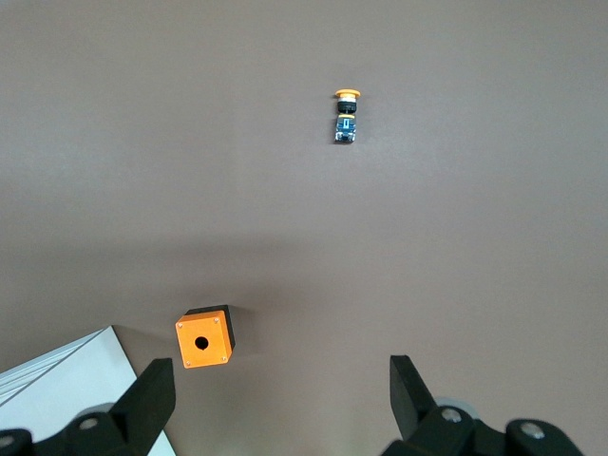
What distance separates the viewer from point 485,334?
0.638 metres

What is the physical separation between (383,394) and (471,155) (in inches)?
17.40

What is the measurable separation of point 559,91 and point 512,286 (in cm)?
32.7

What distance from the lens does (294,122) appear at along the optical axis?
60.0cm

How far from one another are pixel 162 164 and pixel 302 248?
0.272 meters

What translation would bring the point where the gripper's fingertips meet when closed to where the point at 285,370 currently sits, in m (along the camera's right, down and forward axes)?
(-0.026, 0.192, 0.488)

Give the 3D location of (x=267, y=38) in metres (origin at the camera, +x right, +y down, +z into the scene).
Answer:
(-0.062, -0.305, 0.584)

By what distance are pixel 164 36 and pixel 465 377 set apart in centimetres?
77.1

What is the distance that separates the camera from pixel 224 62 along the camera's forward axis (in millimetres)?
590

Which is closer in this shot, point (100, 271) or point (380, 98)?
point (380, 98)

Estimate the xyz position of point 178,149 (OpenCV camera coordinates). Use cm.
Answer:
(-21.2, -13.3, 60.8)

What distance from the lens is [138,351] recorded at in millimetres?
651

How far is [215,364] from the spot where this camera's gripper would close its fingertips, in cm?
47.2

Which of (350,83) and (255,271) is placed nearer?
(350,83)

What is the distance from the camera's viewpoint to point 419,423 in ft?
0.364

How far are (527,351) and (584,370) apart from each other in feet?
0.353

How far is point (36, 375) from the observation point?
19.34 inches

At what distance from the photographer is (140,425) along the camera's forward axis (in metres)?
0.120

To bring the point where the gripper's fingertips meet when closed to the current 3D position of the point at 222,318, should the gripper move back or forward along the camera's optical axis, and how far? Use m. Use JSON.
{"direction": "forward", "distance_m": 0.435}

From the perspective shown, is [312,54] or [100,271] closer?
[312,54]

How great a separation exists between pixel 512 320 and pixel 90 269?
0.739 meters

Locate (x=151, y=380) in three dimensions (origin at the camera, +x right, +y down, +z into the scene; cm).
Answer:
(-5.5, 5.4, 13.0)

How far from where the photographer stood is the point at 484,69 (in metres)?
0.585

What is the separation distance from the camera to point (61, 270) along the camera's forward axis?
636mm

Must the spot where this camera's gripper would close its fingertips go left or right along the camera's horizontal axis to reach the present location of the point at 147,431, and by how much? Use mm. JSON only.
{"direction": "left", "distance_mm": 44}
